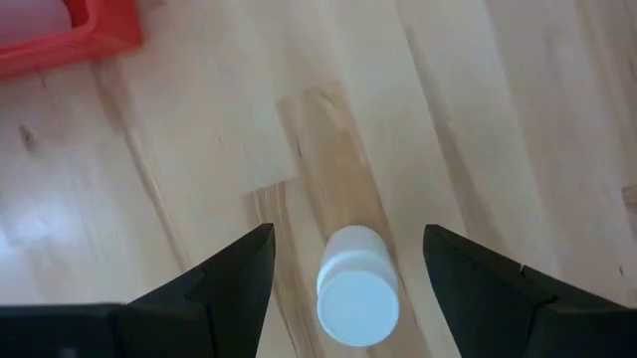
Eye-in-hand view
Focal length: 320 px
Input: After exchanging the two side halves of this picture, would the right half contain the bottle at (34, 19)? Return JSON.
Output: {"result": "yes"}
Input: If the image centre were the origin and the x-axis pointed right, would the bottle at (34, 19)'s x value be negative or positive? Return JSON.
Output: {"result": "negative"}
